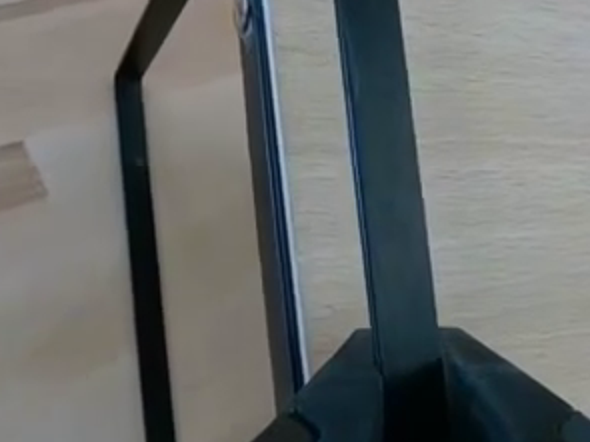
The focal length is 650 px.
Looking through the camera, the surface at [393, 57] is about 9.7 centimetres away.
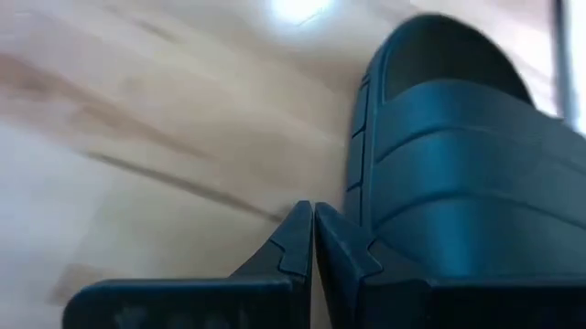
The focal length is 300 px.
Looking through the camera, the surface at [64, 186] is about 9.8 centimetres away.
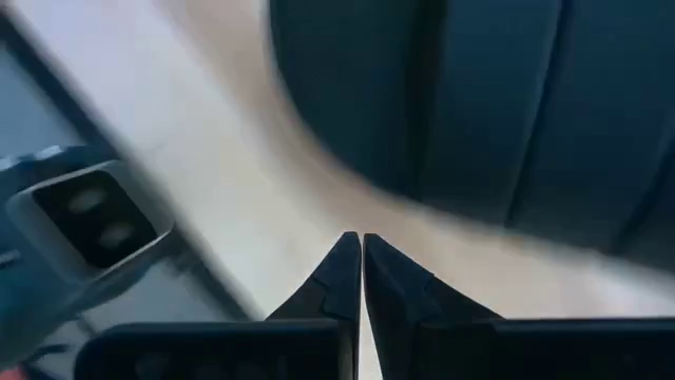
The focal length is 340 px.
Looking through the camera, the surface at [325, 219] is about 15.0 centimetres away.
